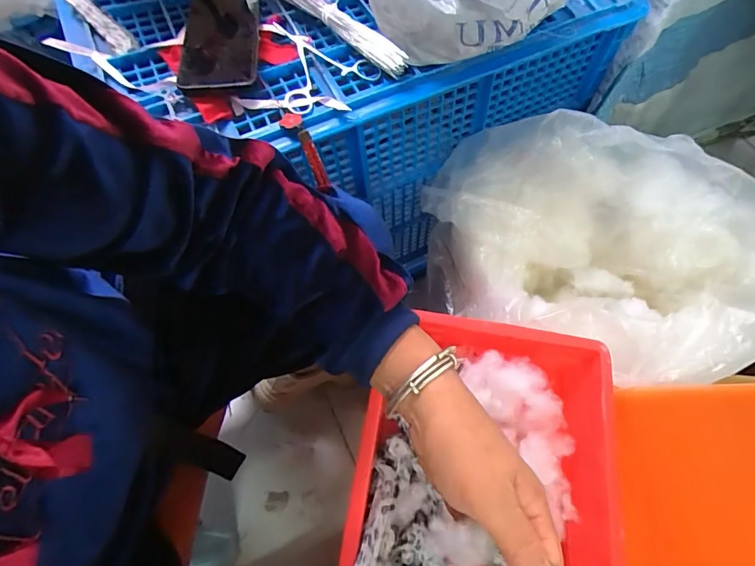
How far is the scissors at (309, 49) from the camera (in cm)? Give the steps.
Edges: (262, 26), (363, 76)
Actual size across the view ≈ 12.7 cm
Apparent size = √((363 - 262)² + (76 - 26)²) = 113 px
Focal length ≈ 440 px
Depth = focal length · actual size / apparent size = 440 · 12.7 / 113 = 49.5 cm
